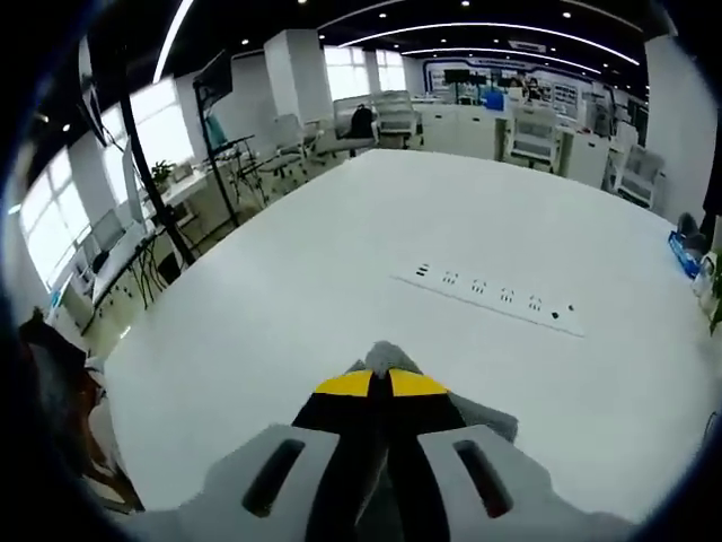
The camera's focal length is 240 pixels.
Operator: Is the spot at pixel 430,197 more remote from the camera than the spot at pixel 213,324? Yes or no?
Robot: Yes
Operator: What depth would a depth sensor at the camera report for the worktop seen at 282,294?
Robot: Approx. 34.9 centimetres
Operator: From where the camera sits, does the spot at pixel 360,185 lie nearer than the spot at pixel 216,335? Yes or no?
Robot: No
Operator: Tell me if the spot at pixel 405,146 is farther away than the spot at pixel 283,95. Yes or no?
Robot: No
Operator: Depth reading at the spot at pixel 211,355?
Robot: Approx. 27.1 centimetres
Operator: Judging from the image, how far is the worktop seen at 282,294 from the spot at pixel 216,335?
Robot: Approx. 13.3 centimetres
